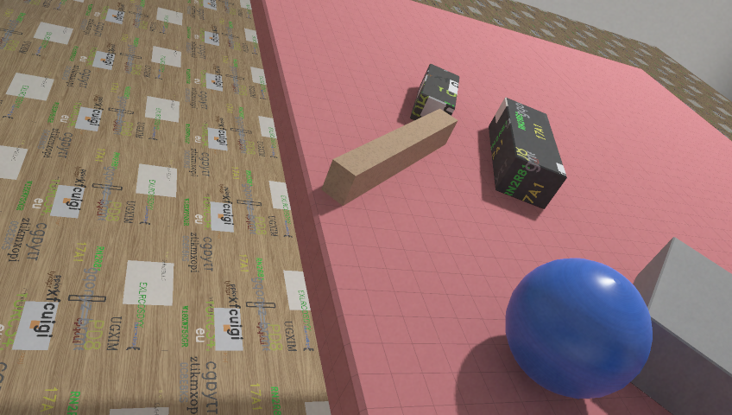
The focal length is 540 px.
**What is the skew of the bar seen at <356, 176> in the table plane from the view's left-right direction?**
Roughly 55 degrees

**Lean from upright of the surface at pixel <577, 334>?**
Roughly 27 degrees

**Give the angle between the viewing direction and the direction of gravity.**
Roughly 55 degrees

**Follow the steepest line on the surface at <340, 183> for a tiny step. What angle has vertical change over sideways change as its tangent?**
Roughly 90 degrees

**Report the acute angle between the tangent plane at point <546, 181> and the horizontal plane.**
Roughly 90 degrees

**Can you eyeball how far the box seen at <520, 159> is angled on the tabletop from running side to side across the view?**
Roughly 82 degrees

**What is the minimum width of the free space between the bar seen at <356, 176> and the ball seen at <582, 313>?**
Roughly 93 mm

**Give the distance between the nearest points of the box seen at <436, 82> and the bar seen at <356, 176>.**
Roughly 9 mm

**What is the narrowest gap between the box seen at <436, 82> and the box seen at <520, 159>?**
Roughly 36 mm

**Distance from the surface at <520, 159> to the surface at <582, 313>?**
Roughly 152 mm

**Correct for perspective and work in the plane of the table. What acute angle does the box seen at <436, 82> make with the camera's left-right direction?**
Roughly 78 degrees

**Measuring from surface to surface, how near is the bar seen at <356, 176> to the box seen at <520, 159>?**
Roughly 36 mm

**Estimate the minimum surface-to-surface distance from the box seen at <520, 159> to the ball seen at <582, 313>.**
Roughly 107 mm

